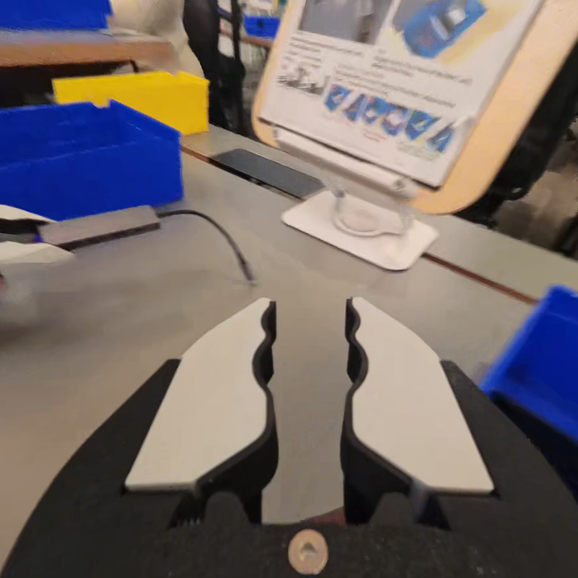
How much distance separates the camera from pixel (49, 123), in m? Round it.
0.59 meters
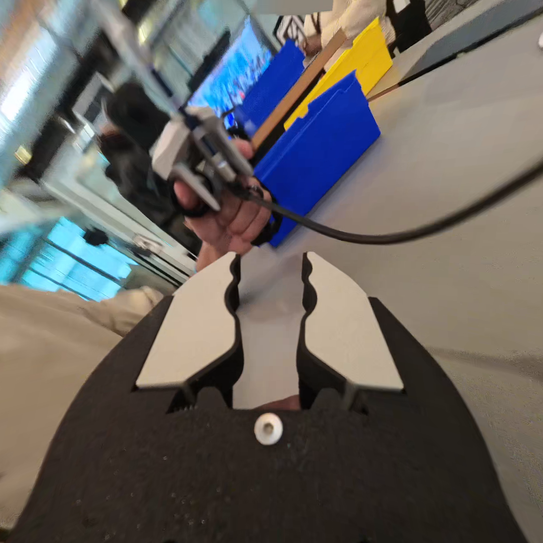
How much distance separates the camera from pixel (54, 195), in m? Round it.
3.85 meters
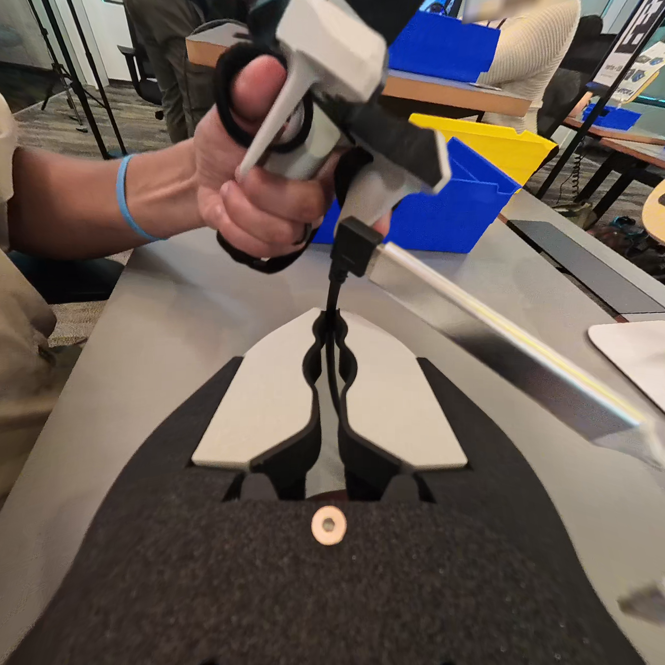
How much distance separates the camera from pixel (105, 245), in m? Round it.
0.27 meters
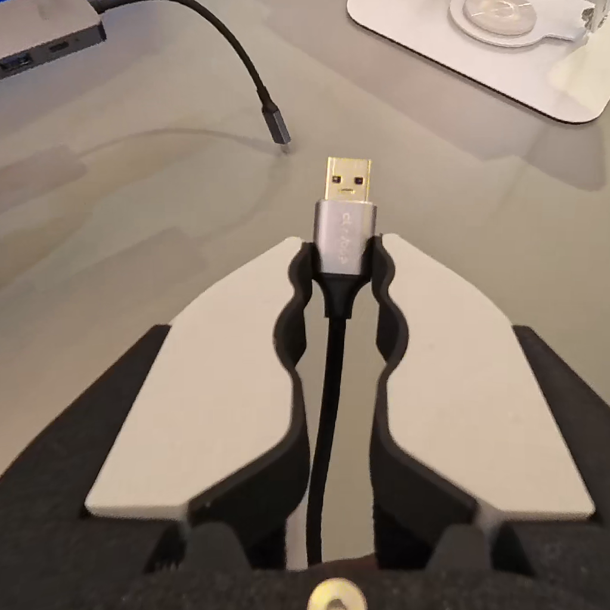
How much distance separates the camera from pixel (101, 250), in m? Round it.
0.28 meters
